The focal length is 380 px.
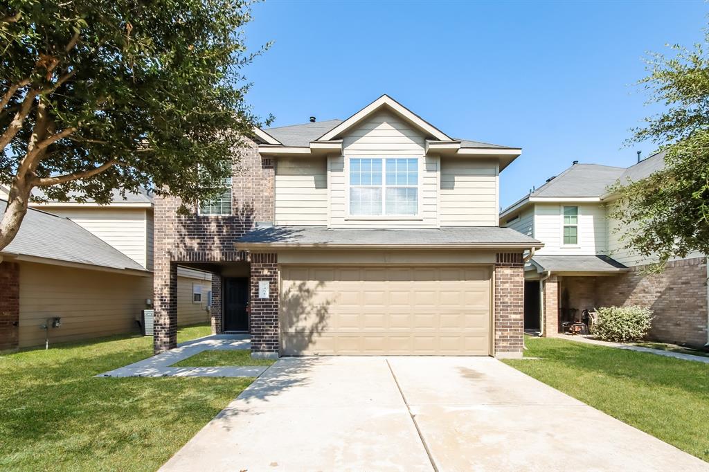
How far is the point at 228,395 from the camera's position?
21.5 feet

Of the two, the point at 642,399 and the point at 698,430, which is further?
the point at 642,399

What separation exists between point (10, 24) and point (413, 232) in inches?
341

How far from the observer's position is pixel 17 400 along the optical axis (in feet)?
21.1

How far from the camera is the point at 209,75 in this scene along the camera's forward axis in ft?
22.0

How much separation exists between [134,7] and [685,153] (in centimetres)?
1012

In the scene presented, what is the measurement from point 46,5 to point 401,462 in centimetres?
712

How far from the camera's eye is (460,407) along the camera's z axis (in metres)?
5.87

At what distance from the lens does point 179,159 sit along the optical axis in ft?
23.2

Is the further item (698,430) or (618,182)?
(618,182)

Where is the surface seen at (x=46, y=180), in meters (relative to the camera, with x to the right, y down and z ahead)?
(-5.08, -0.91, 6.30)

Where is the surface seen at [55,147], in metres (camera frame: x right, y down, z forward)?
(-5.98, -1.78, 7.66)

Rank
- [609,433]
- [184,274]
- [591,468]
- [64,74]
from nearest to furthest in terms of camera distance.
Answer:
1. [591,468]
2. [609,433]
3. [64,74]
4. [184,274]

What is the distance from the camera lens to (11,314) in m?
11.3

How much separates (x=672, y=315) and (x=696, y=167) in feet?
27.6

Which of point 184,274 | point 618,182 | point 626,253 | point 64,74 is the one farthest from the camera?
point 184,274

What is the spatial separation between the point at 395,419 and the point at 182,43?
6.85 m

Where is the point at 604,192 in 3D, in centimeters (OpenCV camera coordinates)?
(1047, -184, 1605)

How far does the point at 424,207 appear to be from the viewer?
35.6 ft

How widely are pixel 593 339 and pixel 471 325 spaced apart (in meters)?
7.60

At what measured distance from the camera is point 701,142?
23.7 ft

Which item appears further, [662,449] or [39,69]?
[39,69]

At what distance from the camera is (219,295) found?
52.6ft
